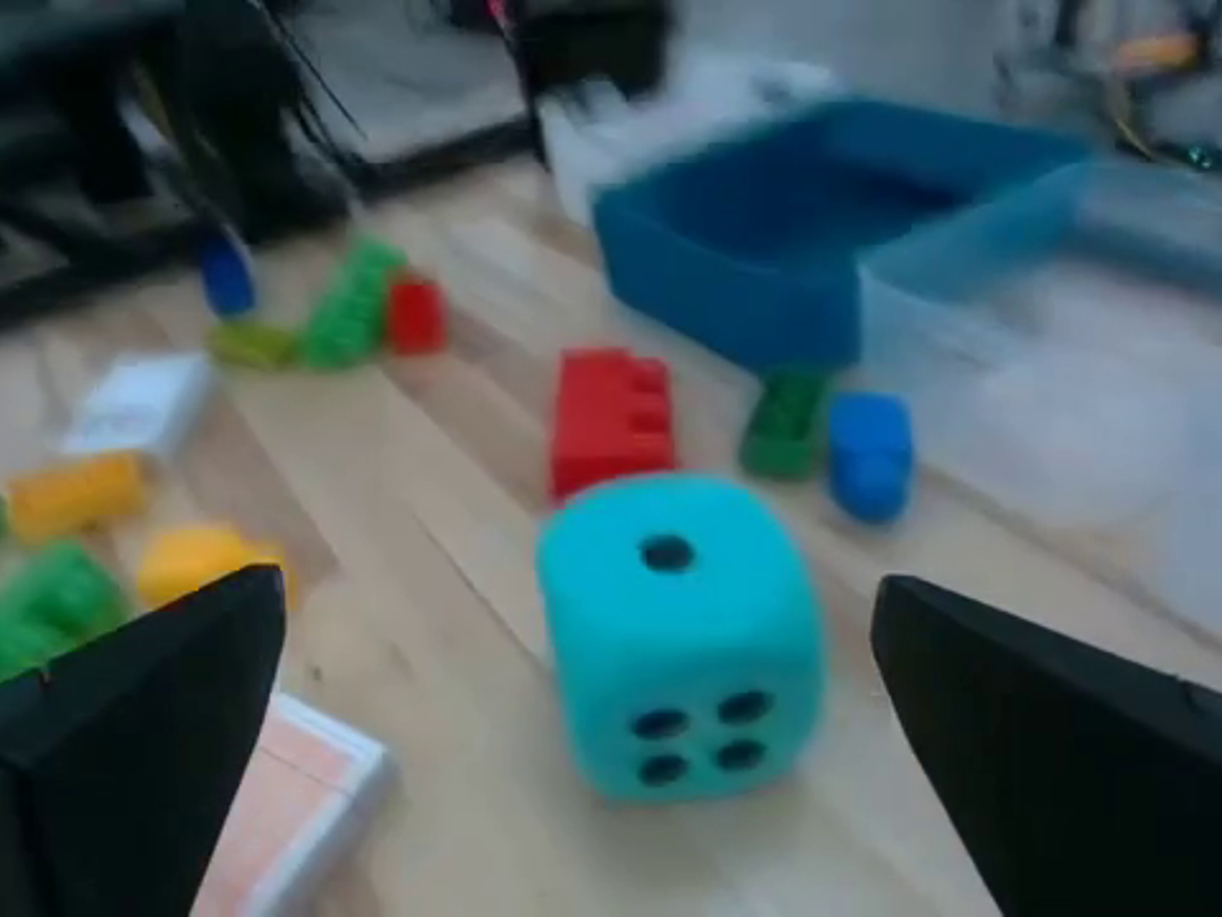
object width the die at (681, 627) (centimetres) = 7.9
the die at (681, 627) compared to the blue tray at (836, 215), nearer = die
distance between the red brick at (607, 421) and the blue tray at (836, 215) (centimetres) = 34.0
